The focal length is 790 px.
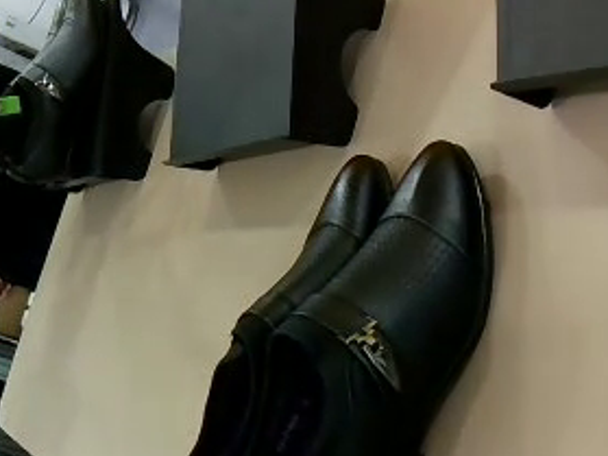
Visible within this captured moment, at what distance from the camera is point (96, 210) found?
109.3 centimetres

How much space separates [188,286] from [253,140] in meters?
0.199

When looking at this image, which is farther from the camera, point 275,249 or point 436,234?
point 275,249

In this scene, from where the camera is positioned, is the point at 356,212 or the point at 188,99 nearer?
the point at 356,212

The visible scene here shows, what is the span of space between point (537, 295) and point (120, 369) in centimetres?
54.0

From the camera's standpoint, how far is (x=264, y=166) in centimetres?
76.5

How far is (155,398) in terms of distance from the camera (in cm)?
76.5

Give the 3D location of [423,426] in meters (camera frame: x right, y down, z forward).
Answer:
(0.075, 0.119, 0.468)

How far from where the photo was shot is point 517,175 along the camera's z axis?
1.657 feet

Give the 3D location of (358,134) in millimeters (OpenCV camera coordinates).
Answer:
(47, -79, 663)

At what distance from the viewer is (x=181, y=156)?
30.57 inches

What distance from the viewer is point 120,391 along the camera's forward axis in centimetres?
83.4

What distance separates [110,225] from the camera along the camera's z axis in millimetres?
1030

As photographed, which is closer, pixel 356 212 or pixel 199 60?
pixel 356 212

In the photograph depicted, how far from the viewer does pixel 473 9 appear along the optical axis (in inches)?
23.65

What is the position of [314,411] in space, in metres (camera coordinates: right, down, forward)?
(0.008, 0.106, 0.451)

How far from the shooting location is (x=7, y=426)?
1081mm

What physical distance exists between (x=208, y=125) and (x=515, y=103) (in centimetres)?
31.3

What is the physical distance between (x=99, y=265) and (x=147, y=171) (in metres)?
0.139

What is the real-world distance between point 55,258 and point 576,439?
0.925 meters

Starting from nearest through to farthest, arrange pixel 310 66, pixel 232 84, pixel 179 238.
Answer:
pixel 310 66, pixel 232 84, pixel 179 238

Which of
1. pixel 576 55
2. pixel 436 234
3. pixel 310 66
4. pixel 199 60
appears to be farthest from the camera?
pixel 199 60

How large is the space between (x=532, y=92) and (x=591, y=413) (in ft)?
0.660
